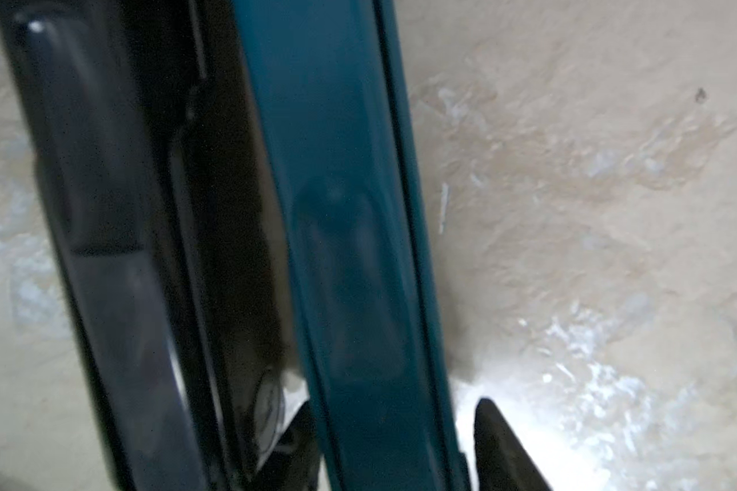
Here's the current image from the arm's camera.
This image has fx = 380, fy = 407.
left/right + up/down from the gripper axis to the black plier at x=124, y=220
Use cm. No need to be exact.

left by 5 centimetres, then up by 6 centimetres

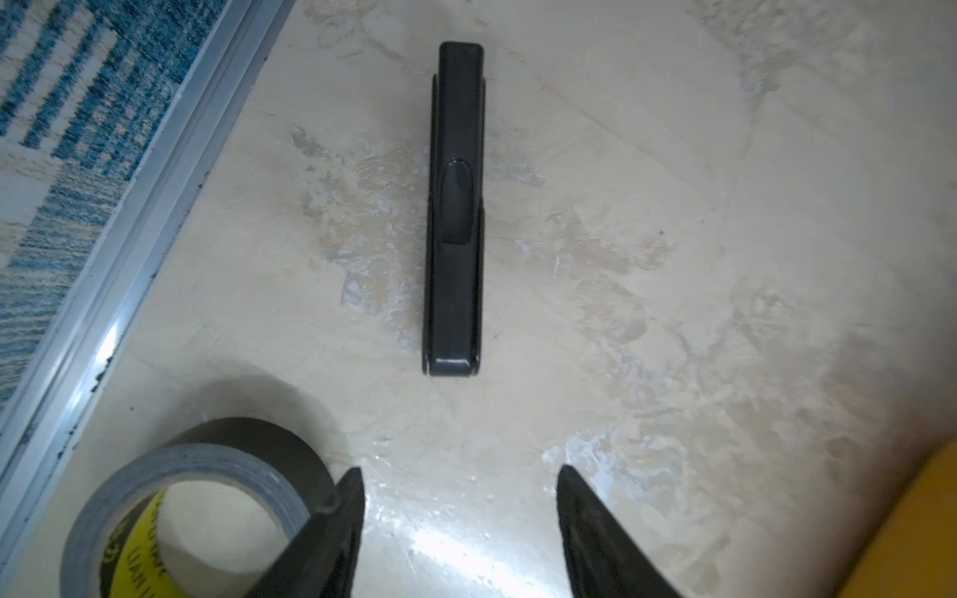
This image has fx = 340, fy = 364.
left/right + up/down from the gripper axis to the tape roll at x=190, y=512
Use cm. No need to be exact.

left by 14 centimetres, then down by 8 centimetres

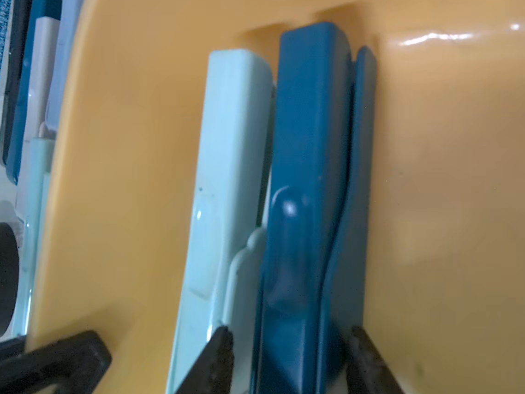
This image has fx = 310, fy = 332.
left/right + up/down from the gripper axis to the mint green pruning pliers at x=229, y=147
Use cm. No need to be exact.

left by 2 centimetres, then up by 5 centimetres

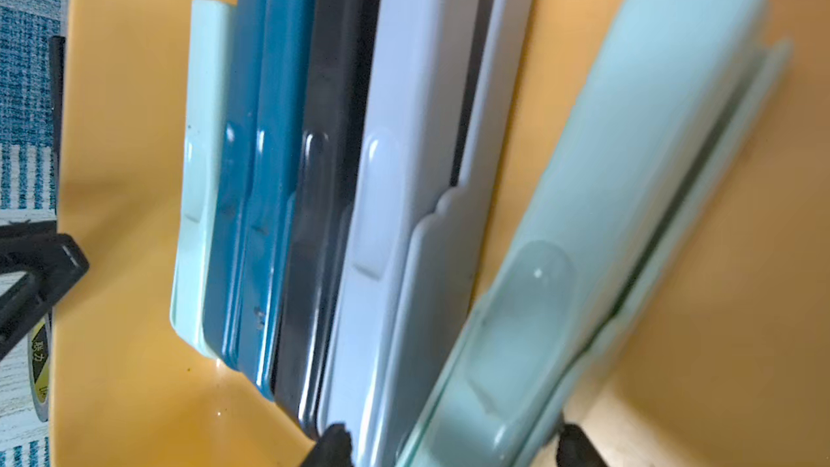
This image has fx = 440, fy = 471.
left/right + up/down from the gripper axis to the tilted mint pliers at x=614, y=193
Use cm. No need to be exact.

right by 3 centimetres, then up by 5 centimetres

